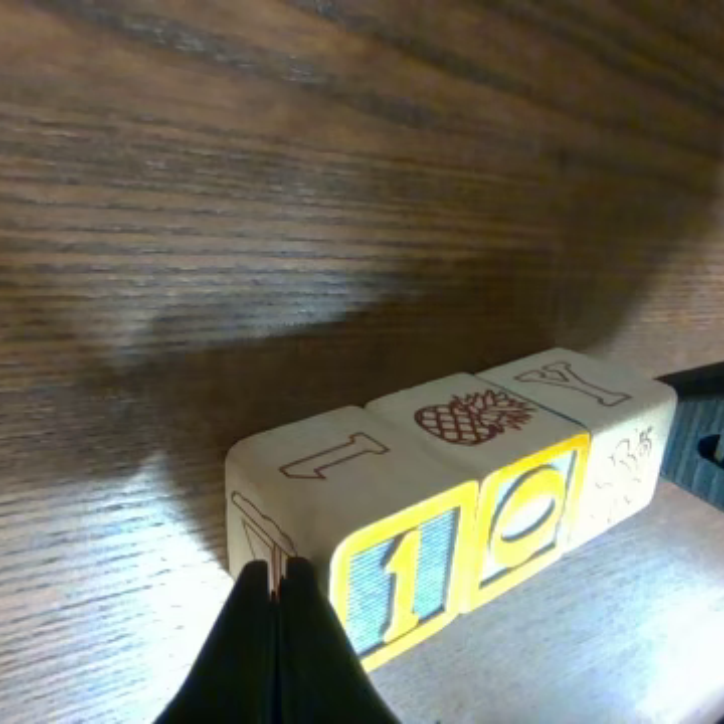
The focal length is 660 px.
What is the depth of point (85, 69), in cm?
8.0
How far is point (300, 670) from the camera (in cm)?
6.6
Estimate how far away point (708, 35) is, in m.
0.151
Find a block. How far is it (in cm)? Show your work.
Position in the image: (618, 403)
Endpoints: (557, 348), (643, 507)
Size in the image = √((643 − 557)² + (507 − 348)²) = 181 px
True size ≈ 3.8 cm
Distance from the camera = focal length × true size ÷ size in the image = 660 × 3.8 ÷ 181 = 13.9 cm
